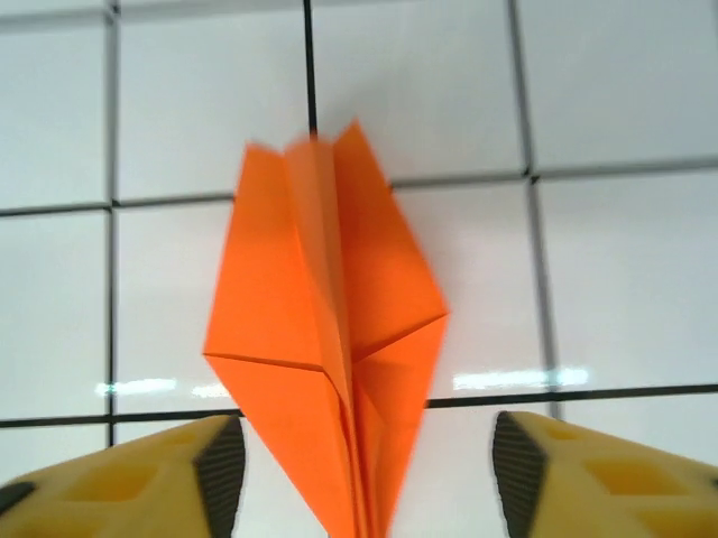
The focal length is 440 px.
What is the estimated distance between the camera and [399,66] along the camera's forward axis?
21.1 centimetres

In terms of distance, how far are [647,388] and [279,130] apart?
20.3cm

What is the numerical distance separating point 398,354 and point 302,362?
45mm

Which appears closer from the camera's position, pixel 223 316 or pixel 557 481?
pixel 557 481

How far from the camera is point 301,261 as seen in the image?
20.2 centimetres

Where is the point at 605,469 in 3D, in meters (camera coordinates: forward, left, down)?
(0.069, -0.039, 0.031)

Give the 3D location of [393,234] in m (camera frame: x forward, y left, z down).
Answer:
(0.194, -0.015, -0.017)

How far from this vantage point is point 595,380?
193 mm

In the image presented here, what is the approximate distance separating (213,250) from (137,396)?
0.075 m

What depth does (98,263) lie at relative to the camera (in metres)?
0.209

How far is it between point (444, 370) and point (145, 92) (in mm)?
196

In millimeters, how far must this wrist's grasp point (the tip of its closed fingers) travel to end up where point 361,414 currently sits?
92

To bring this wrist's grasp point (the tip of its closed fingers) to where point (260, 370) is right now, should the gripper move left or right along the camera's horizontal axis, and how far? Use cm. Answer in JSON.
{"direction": "left", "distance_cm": 4.6}

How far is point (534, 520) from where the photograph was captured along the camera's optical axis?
73mm

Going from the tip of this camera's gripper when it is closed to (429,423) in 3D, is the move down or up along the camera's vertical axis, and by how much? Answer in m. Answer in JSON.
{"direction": "down", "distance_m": 0.031}

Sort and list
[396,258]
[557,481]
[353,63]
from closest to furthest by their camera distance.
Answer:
[557,481], [396,258], [353,63]

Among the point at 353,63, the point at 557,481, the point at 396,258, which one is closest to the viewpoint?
the point at 557,481

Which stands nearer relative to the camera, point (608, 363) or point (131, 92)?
point (608, 363)

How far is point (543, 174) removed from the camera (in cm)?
20.4

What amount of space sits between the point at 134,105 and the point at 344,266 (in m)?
0.133

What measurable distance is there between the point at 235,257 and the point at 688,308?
0.204 metres

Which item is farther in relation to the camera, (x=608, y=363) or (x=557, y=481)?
(x=608, y=363)

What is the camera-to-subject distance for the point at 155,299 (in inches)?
8.10

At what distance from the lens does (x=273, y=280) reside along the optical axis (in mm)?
202

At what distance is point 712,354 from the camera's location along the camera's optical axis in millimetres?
192

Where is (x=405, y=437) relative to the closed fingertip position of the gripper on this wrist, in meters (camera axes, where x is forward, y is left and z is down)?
(0.089, -0.017, 0.033)

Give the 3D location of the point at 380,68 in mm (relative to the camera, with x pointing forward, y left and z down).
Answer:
(212, -11, -98)
